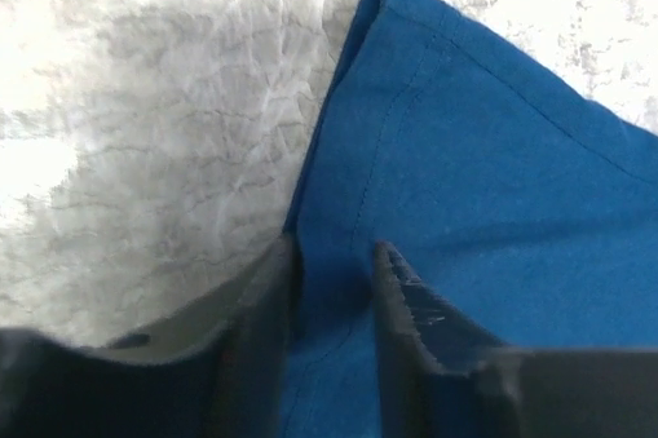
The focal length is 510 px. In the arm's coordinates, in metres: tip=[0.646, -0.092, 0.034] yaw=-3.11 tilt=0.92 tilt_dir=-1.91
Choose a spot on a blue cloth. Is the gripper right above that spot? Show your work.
Blue cloth: pixel (574, 229)
Where the gripper would land: (325, 248)
Offset right in the image ~ 0.101 m
Offset up in the image ~ 0.002 m
Image right, in the arm's axes = (cos(yaw), sin(yaw)) = (cos(-3.11), sin(-3.11)) = (-1.000, -0.032)
Image up, in the arm's axes = (-sin(yaw), cos(yaw)) = (0.032, -1.000)
Move = offset right * image right + offset up * image up = 0.101 * (-1.000, -0.032) + 0.002 * (0.032, -1.000) = (-0.101, -0.005) m
New position = tip + move = (0.646, -0.092) + (-0.101, -0.005) = (0.545, -0.097) m
Distance to move = sqrt((-0.101)**2 + (-0.005)**2) = 0.101 m
Lined up (within 0.02 m)? 0.101 >= 0.02, so no
